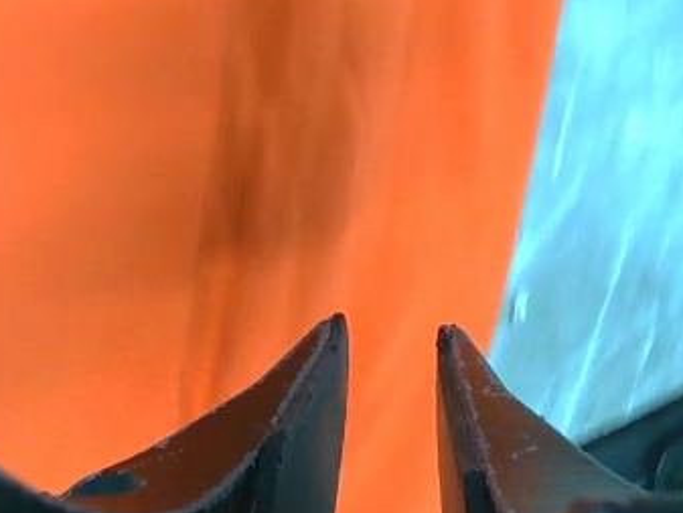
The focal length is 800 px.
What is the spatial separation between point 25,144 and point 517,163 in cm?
15.2

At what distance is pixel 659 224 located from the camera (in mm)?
314

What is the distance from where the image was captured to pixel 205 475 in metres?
0.080

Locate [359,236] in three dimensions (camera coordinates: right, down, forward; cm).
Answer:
(0.6, -0.6, 24.1)

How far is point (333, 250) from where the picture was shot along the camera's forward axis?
0.780 feet

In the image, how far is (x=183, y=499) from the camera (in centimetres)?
7.1

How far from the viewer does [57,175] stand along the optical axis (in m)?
0.202

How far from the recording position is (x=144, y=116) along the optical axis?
0.206 metres

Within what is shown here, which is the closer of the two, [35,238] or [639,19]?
[35,238]

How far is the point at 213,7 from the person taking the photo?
0.671ft

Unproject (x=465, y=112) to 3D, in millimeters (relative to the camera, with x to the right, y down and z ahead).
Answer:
(40, -46, 250)

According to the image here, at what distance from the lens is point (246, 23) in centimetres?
20.7

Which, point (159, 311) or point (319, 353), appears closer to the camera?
point (319, 353)

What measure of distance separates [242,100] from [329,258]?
0.176 feet

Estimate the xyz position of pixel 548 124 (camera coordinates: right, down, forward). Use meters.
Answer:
(0.072, -0.046, 0.271)

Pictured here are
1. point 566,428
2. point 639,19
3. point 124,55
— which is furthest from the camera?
point 566,428

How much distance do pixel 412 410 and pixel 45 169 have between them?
141 mm

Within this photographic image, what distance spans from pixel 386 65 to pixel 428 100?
18 millimetres

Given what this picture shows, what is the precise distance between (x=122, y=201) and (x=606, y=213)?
0.596 ft

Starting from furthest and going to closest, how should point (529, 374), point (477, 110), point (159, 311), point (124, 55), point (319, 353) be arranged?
point (529, 374) → point (477, 110) → point (159, 311) → point (124, 55) → point (319, 353)

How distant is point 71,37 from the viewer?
194mm

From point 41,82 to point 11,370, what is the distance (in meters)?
0.073

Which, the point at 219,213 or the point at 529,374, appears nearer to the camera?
the point at 219,213
